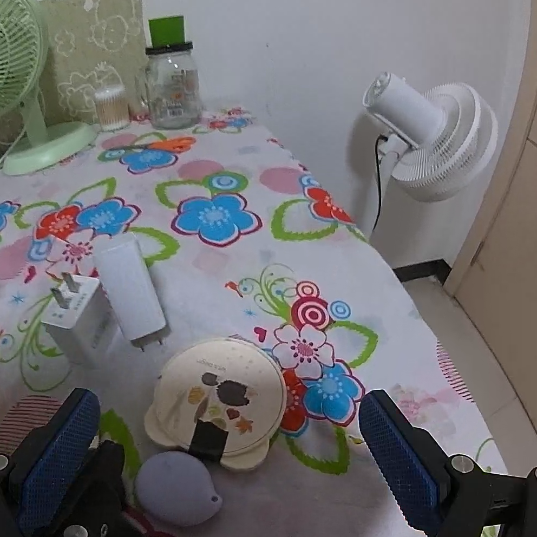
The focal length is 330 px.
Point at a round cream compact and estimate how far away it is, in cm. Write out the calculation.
Position in the image: (217, 403)
Edges: (158, 378), (281, 420)
Span in the image = sqrt((281 - 158)^2 + (420 - 378)^2) = 130 px
Actual span ≈ 7.3 cm
Distance from the camera = focal length * actual span / span in the image = 330 * 7.3 / 130 = 18.5 cm
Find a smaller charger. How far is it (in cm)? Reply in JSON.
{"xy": [79, 327], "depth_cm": 17.6}
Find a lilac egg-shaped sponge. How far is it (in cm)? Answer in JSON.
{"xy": [176, 490], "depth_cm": 14.7}
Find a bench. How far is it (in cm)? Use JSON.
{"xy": [339, 303], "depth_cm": 22.9}
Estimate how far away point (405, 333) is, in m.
0.21
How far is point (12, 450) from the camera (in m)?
0.16
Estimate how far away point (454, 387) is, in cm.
17.8
